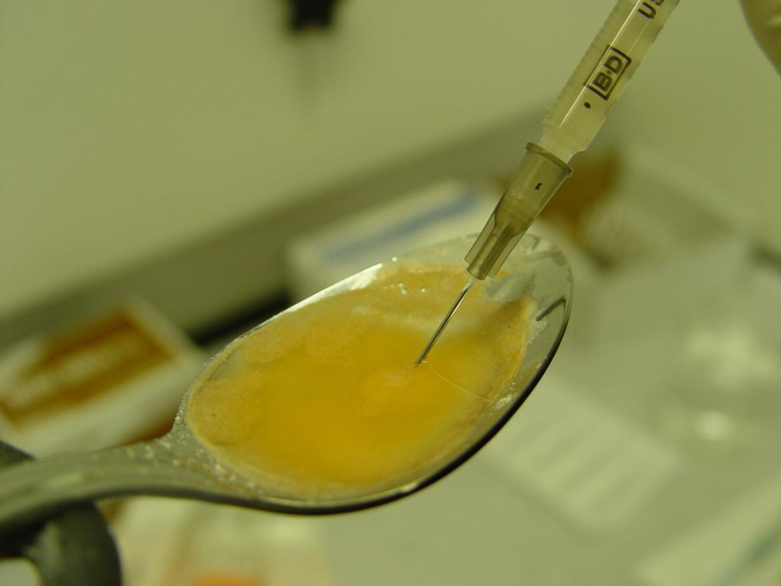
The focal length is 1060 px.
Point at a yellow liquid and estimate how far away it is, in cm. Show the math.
Pixel: (360, 386)
Edges: (203, 442), (526, 325)
Span in pixels = sqrt((526 - 203)**2 + (442 - 325)**2) = 344 px
Actual span ~ 4.2 cm
Distance = focal length * actual span / span in pixels = 1060 * 4.2 / 344 = 12.9 cm
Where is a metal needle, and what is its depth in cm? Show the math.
Pixel: (444, 322)
Edges: (416, 365), (474, 278)
Span in pixels = sqrt((474 - 416)**2 + (365 - 278)**2) = 105 px
Actual span ~ 1.3 cm
Distance = focal length * actual span / span in pixels = 1060 * 1.3 / 105 = 13.1 cm
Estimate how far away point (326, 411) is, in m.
0.127
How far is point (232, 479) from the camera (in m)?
0.119
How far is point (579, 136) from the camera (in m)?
0.135
